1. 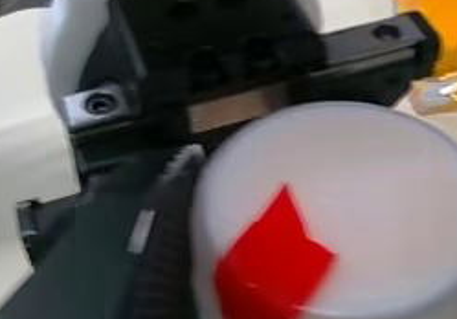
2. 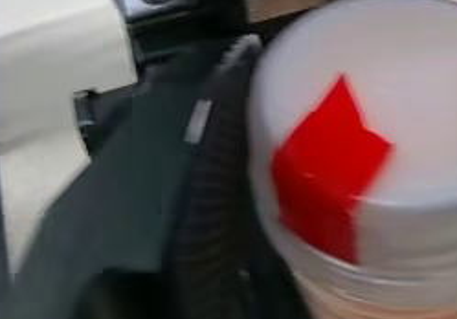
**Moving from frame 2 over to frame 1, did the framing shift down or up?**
up

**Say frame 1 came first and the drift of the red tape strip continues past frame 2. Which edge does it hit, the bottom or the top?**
the top

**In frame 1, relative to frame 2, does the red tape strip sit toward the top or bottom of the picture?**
bottom

